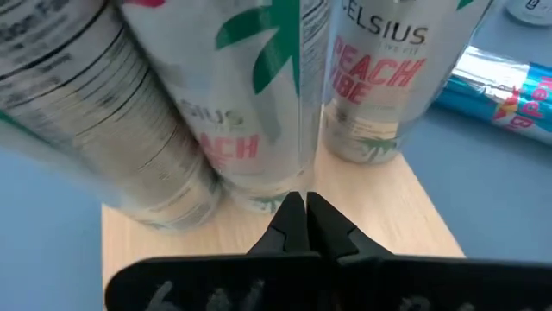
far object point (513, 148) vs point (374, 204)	Point (513, 148)
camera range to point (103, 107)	7.5 centimeters
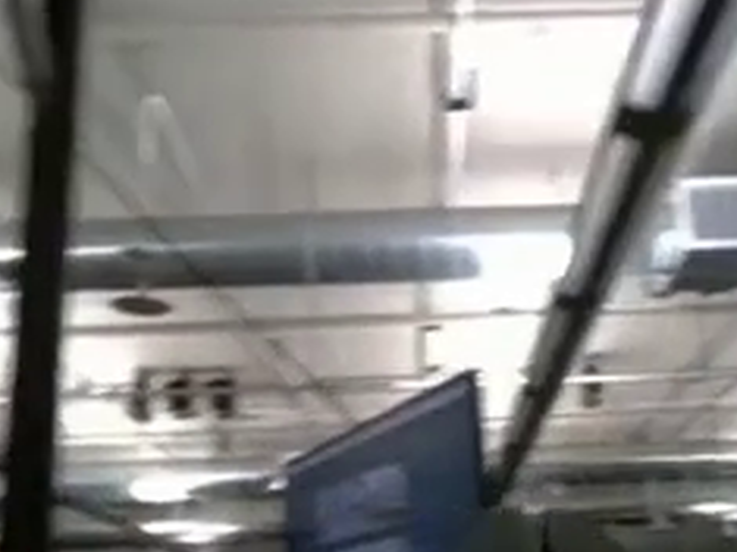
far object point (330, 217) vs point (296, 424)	Point (296, 424)
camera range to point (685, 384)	471.0 centimeters
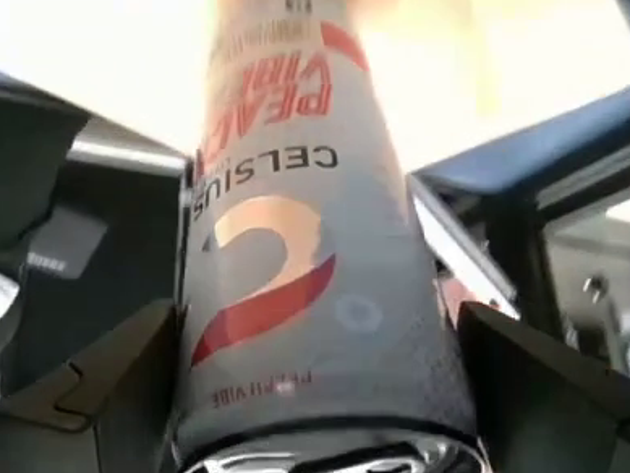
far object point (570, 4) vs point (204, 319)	Point (570, 4)
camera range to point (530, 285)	41.2 centimeters
